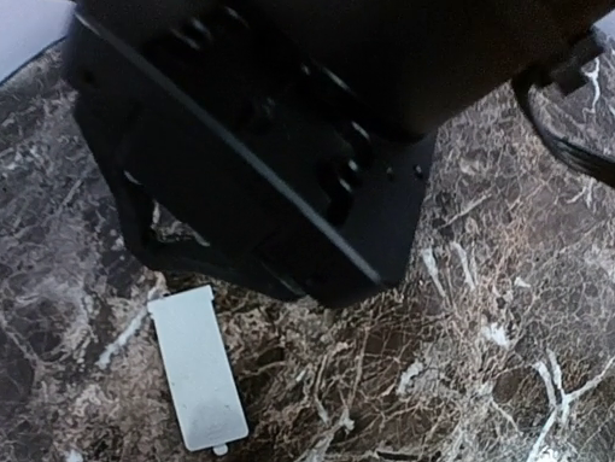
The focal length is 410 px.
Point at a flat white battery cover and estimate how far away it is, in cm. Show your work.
Position in the image: (197, 367)
Edge pixels: (178, 293), (220, 454)
Size in the image = sqrt((220 - 178)**2 + (454 - 293)**2) = 166 px
Actual size ~ 6.5 cm
Distance from the camera = focal length * actual size / size in the image = 410 * 6.5 / 166 = 16.1 cm
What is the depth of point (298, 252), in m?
0.063
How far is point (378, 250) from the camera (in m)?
0.063
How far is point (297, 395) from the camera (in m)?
0.151
